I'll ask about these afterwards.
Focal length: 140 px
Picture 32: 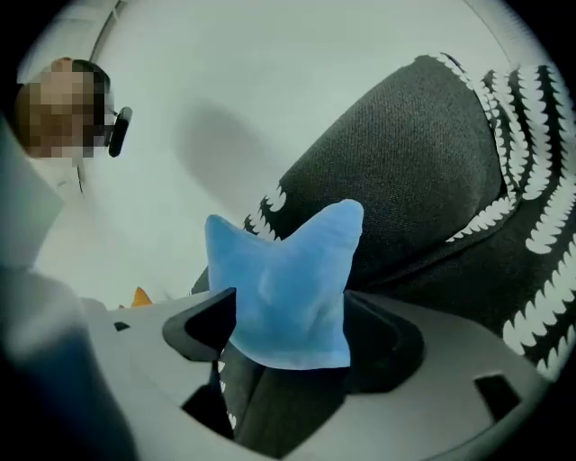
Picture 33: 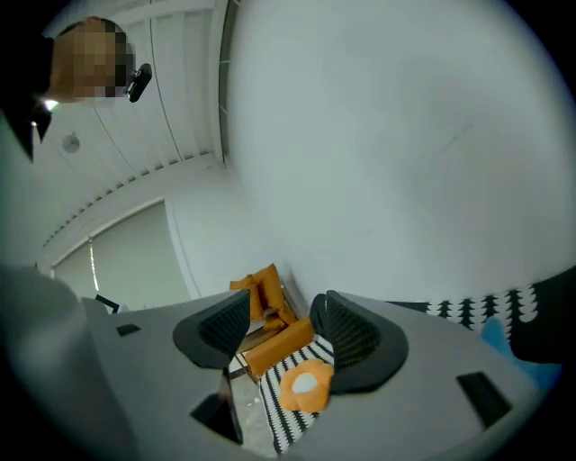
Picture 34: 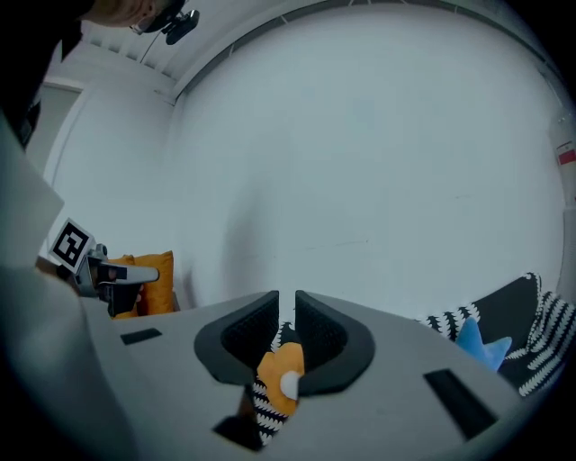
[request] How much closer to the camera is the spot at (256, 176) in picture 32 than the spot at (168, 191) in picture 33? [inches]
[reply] 46.9 in
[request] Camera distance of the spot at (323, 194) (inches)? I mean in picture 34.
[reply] approx. 17.0 in
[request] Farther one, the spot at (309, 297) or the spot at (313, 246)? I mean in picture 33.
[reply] the spot at (309, 297)
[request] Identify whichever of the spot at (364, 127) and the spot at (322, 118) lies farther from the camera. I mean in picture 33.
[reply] the spot at (322, 118)
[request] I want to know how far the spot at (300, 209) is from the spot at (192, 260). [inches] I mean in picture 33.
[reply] approx. 55.0 in
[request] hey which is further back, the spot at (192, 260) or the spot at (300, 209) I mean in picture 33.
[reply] the spot at (192, 260)
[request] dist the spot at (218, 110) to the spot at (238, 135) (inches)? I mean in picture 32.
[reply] approx. 3.6 in
